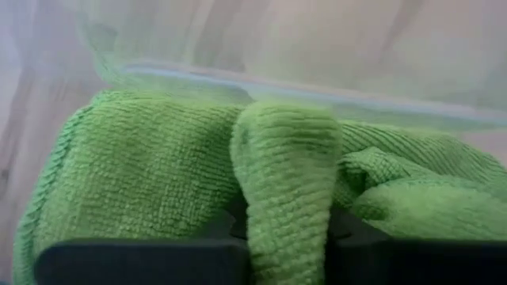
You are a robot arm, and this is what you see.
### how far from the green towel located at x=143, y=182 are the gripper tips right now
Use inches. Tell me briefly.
Close to 2.1 inches.

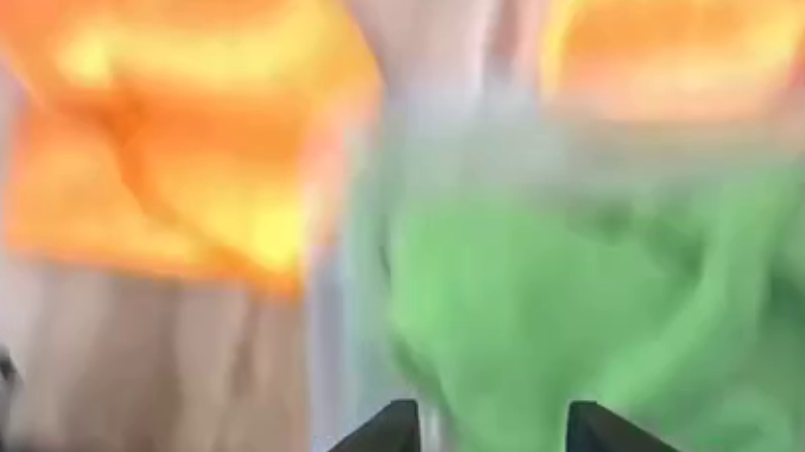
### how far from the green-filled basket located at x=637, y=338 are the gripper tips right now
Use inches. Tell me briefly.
Close to 9.4 inches.

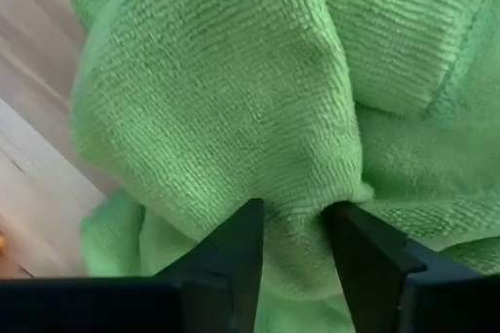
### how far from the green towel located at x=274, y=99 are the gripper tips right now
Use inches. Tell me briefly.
Close to 1.6 inches.

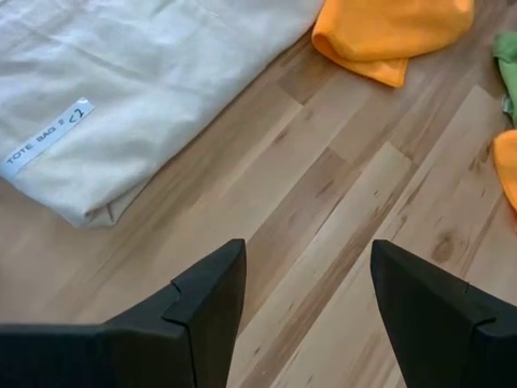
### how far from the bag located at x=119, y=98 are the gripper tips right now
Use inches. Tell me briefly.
Close to 9.8 inches.

